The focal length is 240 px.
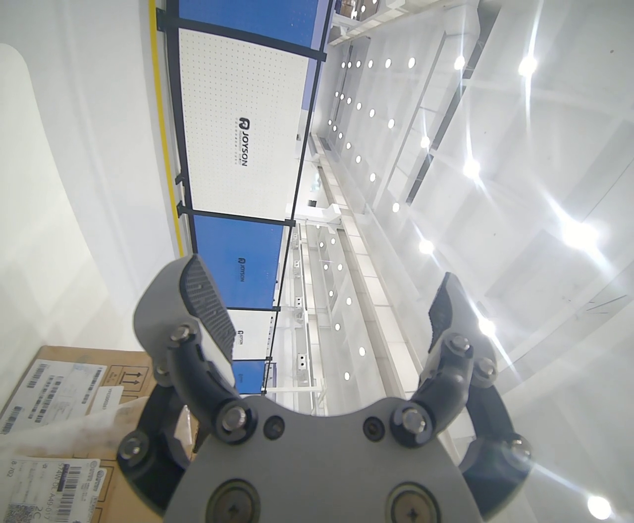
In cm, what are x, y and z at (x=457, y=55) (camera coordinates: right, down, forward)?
(282.0, -435.4, 470.0)

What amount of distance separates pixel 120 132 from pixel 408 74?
7.030 meters

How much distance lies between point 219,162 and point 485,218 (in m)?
4.482

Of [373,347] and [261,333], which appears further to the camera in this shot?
[373,347]

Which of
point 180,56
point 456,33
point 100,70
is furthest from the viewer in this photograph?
point 456,33

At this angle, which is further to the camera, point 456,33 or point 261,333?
point 456,33

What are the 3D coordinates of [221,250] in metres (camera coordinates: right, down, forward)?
(-1.170, -0.120, 2.683)

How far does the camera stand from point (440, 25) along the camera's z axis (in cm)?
498.2

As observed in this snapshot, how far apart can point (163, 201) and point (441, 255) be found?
16.458 feet

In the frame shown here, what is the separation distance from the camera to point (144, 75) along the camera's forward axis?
1436 millimetres

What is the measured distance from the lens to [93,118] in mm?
1085

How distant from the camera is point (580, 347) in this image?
3096mm

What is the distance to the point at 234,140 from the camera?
203.6 centimetres

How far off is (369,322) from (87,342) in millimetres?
6453

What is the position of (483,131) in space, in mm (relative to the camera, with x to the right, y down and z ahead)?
(2982, -2419, 4287)

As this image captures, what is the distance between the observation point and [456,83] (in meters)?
4.758

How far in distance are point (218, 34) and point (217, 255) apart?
1.975 meters

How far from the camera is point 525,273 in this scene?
12.285 feet

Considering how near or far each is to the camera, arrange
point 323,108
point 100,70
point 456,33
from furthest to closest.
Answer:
1. point 323,108
2. point 456,33
3. point 100,70

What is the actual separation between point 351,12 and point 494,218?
7.602m

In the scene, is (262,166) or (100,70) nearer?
(100,70)

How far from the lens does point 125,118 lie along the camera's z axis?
1.326 metres

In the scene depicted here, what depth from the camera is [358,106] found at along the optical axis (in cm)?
781.4
